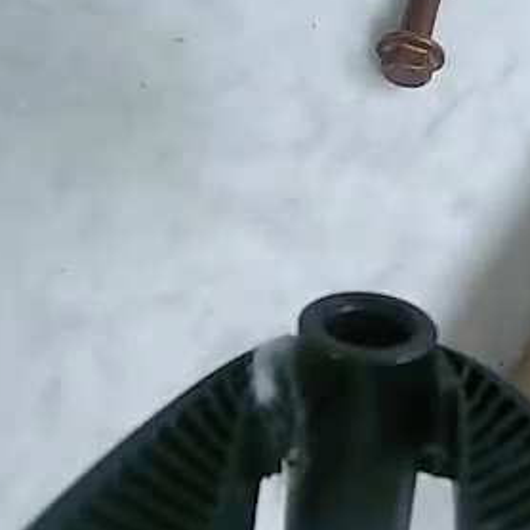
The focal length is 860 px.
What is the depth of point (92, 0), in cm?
24.7
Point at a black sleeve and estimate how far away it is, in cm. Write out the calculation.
Position in the image: (361, 429)
Opposite edges: (302, 432), (435, 432)
Apparent size = 435 - 302 = 133 px
Physical size ≈ 1.9 cm
Distance from the camera = focal length × physical size / apparent size = 860 × 1.9 / 133 = 12.3 cm
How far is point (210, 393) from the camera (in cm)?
11.5
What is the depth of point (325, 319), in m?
0.123
